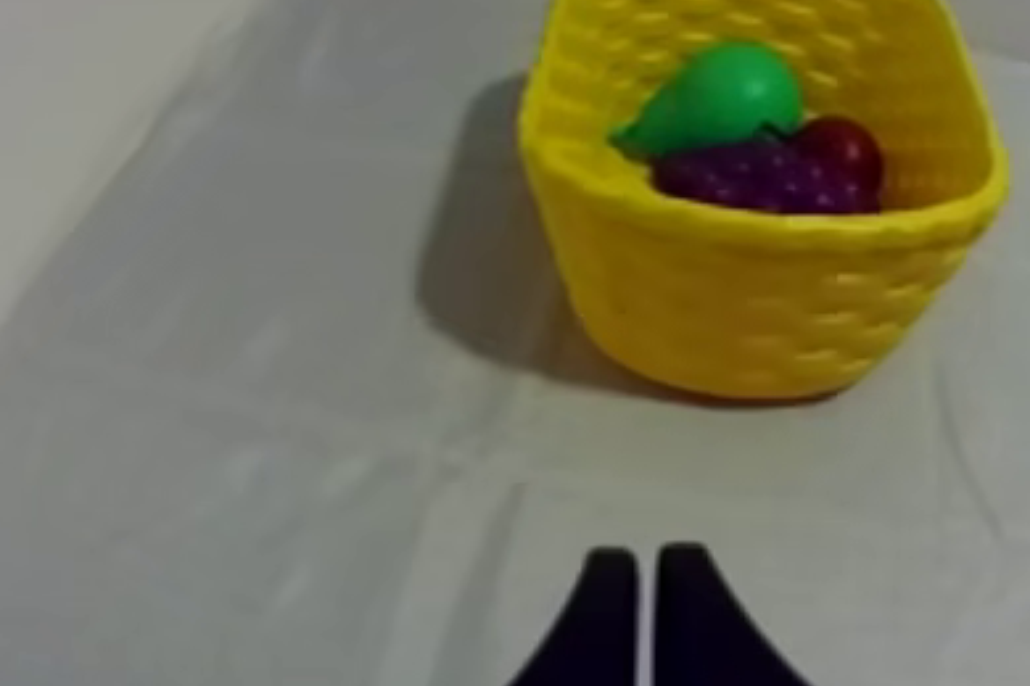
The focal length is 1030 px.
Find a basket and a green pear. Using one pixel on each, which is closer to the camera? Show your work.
Basket: at (754, 299), depth ≈ 36.3 cm
Green pear: at (714, 85), depth ≈ 49.0 cm
Compare the depths: 36.3 < 49.0
Closer: basket
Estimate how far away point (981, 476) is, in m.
0.398
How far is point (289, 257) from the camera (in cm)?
47.8
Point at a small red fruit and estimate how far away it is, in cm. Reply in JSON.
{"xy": [846, 149], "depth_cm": 47.2}
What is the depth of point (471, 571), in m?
0.364
